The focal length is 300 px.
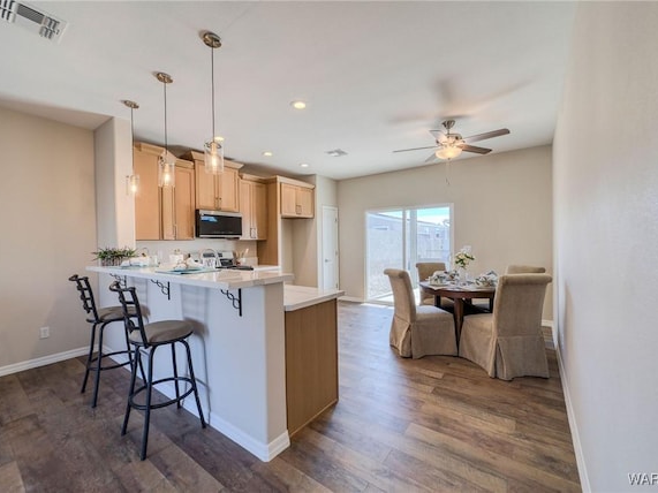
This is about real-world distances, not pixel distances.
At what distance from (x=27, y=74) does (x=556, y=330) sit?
5.79 m

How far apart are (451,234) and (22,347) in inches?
235

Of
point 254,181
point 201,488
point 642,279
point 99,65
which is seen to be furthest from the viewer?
point 254,181

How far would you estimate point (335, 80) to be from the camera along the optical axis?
8.39 ft

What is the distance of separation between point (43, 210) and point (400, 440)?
415 centimetres

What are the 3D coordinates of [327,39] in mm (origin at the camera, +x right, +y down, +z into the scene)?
(-8, -1423, 2045)

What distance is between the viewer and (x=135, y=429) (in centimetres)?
207

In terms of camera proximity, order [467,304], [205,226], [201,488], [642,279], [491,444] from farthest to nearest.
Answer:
[205,226], [467,304], [491,444], [201,488], [642,279]

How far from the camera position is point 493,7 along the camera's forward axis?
1.79 m

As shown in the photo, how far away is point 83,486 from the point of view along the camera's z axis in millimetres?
1597

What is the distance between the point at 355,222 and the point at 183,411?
15.9ft

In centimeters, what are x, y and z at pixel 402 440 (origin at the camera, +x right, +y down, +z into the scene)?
(48, 127, 195)

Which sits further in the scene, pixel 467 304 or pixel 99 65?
pixel 467 304

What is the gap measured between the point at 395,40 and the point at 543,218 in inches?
150

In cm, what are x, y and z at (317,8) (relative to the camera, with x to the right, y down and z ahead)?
(-7, -142, 177)

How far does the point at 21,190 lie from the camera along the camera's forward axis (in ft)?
10.1

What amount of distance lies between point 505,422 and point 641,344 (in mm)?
1631

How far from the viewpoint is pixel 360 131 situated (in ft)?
12.3

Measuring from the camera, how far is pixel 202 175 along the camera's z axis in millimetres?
4475

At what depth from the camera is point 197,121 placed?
3.36m

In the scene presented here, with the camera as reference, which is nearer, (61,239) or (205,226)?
(61,239)

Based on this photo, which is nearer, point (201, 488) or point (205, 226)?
point (201, 488)

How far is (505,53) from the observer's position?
223 centimetres
